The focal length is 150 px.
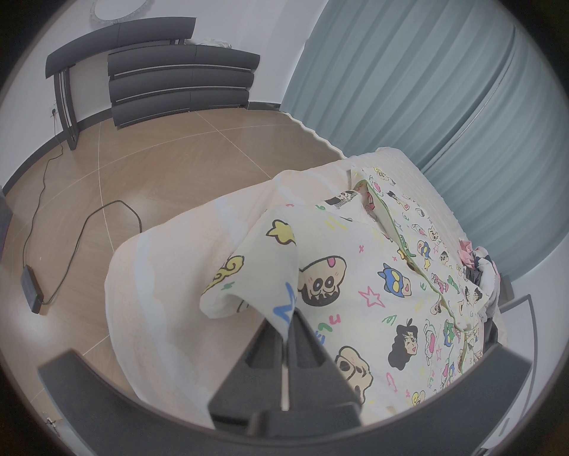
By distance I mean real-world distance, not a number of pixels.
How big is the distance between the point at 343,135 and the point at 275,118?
2.433 feet

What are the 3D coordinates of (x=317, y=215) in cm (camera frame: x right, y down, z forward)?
(2.6, -1.0, 11.9)

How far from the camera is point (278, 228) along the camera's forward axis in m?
0.100

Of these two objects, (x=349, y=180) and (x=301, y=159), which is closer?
(x=349, y=180)

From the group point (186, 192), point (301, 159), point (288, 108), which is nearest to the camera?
point (186, 192)

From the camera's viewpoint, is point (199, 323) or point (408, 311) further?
point (408, 311)

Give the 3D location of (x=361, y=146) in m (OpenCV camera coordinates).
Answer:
(0.770, -0.808, 1.316)

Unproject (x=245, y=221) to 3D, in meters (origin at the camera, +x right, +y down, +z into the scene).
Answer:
(-0.034, -0.006, 0.133)

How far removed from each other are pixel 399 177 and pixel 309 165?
749 millimetres

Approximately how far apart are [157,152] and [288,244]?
0.988 meters

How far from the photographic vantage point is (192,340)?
7.5 cm

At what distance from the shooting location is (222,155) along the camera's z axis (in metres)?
0.808

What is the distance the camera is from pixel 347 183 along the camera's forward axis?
23.9 centimetres

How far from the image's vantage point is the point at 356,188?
0.221 m

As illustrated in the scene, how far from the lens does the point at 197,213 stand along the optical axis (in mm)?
129

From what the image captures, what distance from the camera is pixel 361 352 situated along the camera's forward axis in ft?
0.311

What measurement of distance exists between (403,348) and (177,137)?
124.4cm

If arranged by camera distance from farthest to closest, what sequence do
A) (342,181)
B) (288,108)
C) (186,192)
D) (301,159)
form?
(288,108) → (301,159) → (186,192) → (342,181)

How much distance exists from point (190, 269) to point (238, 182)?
713 millimetres

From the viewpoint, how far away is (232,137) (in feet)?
3.117

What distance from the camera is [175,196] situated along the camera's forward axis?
569mm

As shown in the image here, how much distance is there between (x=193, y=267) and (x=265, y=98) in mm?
1934

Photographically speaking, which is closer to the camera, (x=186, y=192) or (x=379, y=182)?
(x=379, y=182)
